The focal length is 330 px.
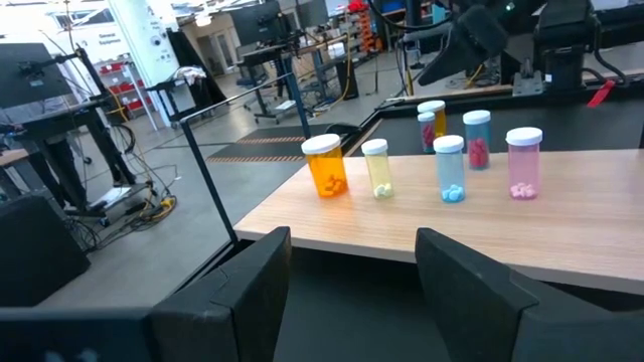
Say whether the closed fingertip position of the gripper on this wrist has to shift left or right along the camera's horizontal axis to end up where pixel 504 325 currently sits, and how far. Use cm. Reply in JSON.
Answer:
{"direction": "right", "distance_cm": 2.4}

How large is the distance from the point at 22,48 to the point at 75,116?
0.452 metres

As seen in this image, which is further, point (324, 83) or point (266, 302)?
point (324, 83)

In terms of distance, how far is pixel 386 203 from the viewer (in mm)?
341

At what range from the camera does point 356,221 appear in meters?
0.327

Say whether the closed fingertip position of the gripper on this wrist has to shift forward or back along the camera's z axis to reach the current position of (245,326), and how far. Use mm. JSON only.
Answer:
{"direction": "back", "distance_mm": 44}

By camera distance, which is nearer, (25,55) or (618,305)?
(618,305)

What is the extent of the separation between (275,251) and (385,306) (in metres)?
0.221

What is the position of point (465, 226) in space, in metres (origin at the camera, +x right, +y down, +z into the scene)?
(0.120, 0.036, 0.277)

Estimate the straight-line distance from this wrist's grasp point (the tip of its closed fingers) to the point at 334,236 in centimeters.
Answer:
20.8

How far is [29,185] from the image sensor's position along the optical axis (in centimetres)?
194.5

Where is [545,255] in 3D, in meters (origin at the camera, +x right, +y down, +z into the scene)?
(0.159, 0.051, 0.231)

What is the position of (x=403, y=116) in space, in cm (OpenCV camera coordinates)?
(16.6, -14.5, 69.2)

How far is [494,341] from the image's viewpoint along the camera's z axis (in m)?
0.065

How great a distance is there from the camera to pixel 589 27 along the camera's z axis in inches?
20.43

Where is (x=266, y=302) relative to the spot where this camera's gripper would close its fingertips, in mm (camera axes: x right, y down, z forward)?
(-24, 10, -31)

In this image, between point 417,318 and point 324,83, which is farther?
point 324,83

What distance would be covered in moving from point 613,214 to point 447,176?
12.7 cm

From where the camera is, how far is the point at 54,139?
2166mm

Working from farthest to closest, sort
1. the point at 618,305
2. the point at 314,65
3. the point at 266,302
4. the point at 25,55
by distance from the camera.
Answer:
the point at 314,65 > the point at 25,55 > the point at 618,305 > the point at 266,302

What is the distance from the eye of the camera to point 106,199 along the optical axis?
2393mm

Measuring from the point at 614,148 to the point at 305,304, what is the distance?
410 mm

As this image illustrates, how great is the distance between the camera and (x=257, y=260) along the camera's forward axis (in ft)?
0.259

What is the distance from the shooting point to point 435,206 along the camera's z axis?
0.315 metres

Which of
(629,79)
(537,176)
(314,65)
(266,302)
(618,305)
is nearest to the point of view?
(266,302)

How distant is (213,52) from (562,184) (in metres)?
4.140

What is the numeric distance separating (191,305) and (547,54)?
70.1 cm
